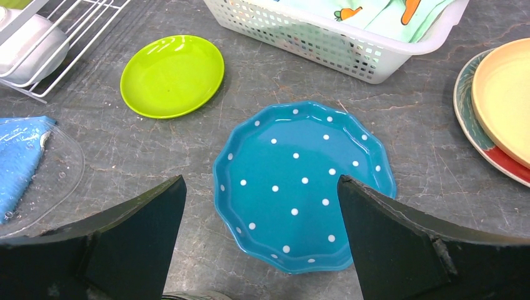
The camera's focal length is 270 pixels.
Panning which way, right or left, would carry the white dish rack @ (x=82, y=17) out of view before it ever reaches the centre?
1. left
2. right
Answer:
2
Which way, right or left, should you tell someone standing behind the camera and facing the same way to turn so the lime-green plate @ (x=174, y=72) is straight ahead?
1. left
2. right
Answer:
1
